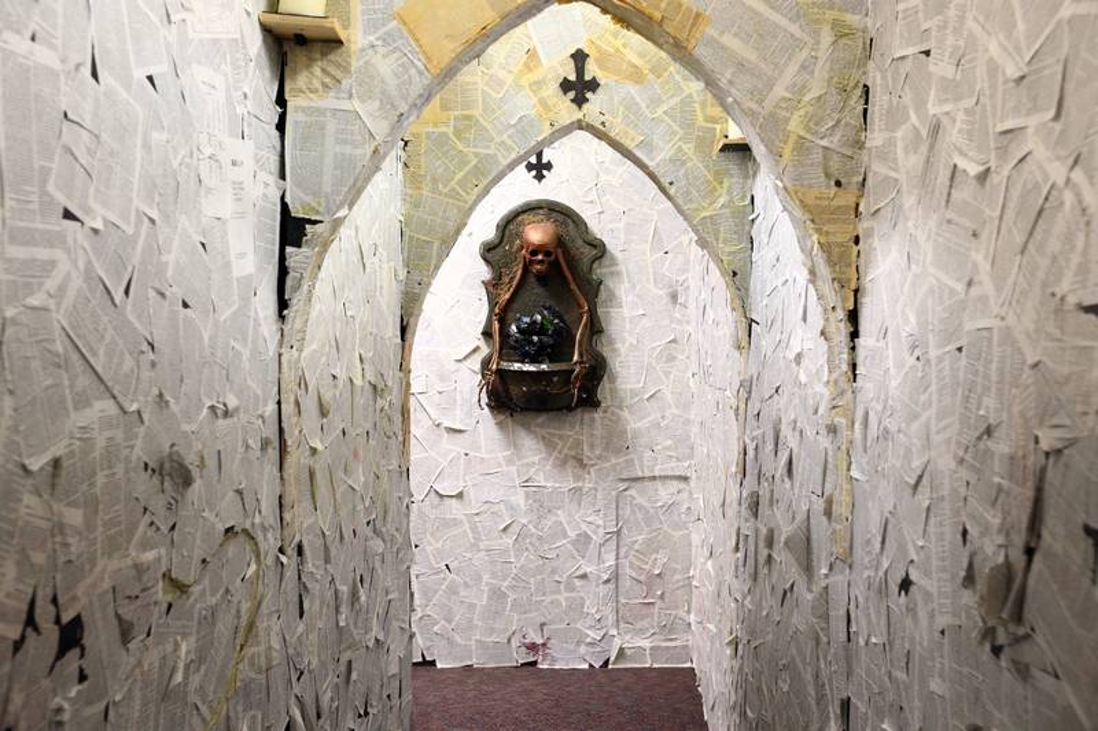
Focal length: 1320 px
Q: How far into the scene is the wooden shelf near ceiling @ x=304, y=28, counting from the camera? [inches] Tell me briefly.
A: The camera is separated from the wooden shelf near ceiling @ x=304, y=28 by 133.4 in.
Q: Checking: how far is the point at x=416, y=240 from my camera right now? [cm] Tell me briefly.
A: In camera coordinates, the point at x=416, y=240 has a depth of 451.1 cm.
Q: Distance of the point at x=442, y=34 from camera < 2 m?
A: Nope.
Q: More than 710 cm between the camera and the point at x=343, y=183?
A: Nope.
